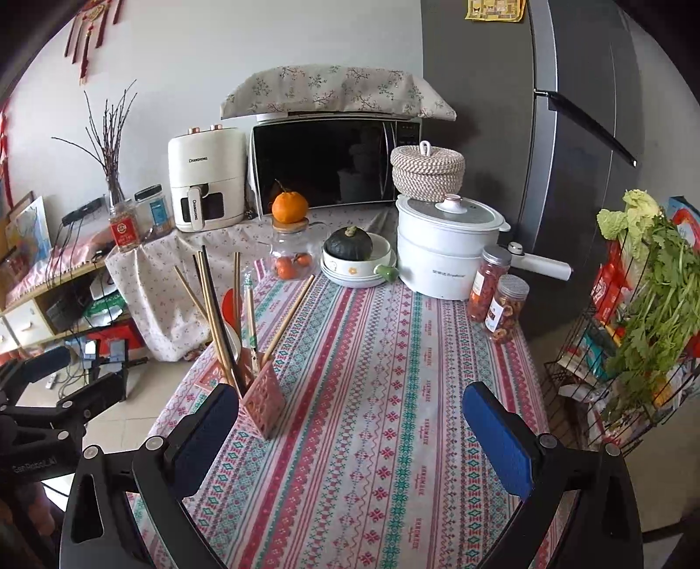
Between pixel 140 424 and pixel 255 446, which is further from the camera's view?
pixel 140 424

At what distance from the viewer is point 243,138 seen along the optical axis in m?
0.601

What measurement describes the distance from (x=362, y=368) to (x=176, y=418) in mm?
307

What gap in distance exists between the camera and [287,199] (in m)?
0.532

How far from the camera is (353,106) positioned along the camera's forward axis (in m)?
0.519

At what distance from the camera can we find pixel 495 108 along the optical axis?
500mm

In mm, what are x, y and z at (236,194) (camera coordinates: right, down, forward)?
(-322, -316, 653)

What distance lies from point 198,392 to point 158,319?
46.2 cm

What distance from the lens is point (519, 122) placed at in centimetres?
45.2

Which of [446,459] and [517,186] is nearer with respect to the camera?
[446,459]

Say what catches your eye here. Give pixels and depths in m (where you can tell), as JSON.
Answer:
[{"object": "white electric pot", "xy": [446, 249], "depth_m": 0.461}, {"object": "wire rack", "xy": [613, 350]}, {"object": "woven lidded basket", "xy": [426, 171], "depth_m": 0.462}, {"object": "red hanging ornament", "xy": [89, 26]}, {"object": "dark green squash", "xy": [350, 243], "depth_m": 0.546}, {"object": "mandarin", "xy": [288, 205], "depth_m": 0.534}]

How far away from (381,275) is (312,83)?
1.574ft

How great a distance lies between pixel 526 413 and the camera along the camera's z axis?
319mm

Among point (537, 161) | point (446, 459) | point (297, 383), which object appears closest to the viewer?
point (446, 459)

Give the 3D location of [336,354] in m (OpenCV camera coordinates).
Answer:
(-0.025, 0.076, 0.439)

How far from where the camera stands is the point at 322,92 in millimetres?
472

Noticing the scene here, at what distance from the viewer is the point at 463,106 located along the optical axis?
0.605 m

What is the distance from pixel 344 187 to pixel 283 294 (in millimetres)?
335
